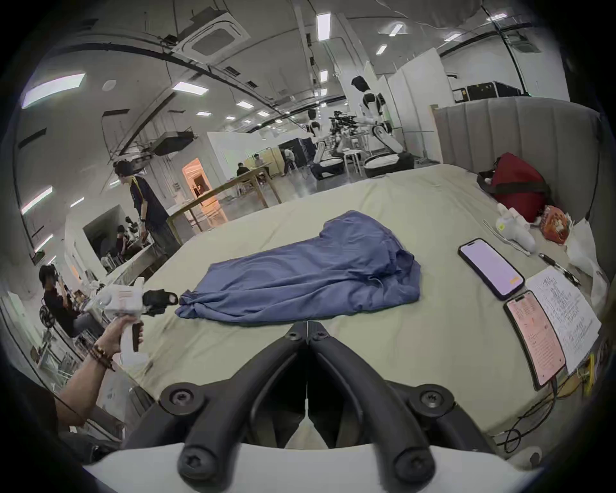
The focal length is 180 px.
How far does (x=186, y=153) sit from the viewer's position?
589.6cm

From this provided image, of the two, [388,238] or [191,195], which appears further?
[191,195]

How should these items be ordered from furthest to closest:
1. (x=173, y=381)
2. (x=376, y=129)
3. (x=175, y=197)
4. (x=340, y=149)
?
1. (x=175, y=197)
2. (x=340, y=149)
3. (x=376, y=129)
4. (x=173, y=381)

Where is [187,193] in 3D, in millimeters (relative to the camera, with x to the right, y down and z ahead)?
(-5307, -2342, 6643)

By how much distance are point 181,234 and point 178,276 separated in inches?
88.89

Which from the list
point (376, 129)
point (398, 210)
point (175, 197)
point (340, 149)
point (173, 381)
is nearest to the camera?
point (173, 381)

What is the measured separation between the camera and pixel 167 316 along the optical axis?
1.530ft

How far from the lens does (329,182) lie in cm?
338.5

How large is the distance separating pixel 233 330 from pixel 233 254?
417mm

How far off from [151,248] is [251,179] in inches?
58.14

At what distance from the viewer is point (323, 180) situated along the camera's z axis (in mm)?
3746

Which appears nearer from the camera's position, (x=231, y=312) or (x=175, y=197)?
(x=231, y=312)

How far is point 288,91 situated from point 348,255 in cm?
958.4

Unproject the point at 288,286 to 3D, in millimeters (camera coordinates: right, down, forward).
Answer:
(-42, 86, 385)

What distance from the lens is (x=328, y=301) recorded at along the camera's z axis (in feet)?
1.057

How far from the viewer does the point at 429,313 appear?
23.4cm

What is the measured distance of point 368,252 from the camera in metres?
0.386

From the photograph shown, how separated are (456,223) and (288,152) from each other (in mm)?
7790

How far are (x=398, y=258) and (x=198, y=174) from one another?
327.77 inches

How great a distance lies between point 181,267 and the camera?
0.839 meters

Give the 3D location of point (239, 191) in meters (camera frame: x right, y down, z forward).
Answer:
(-2.771, -2.221, 6.774)

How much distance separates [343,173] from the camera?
3.598m

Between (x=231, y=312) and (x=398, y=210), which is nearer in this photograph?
(x=231, y=312)
